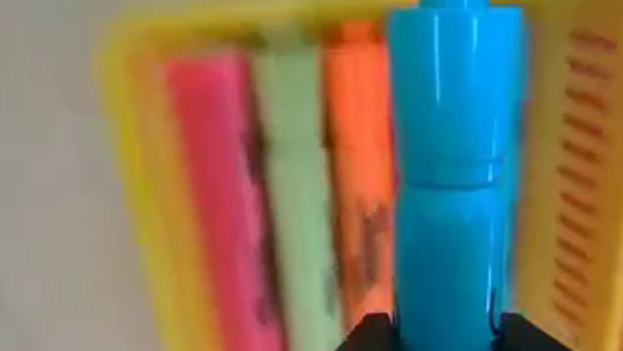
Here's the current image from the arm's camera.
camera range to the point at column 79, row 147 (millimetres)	170
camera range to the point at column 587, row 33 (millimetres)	151
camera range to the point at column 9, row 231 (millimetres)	173
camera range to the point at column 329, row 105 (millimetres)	165
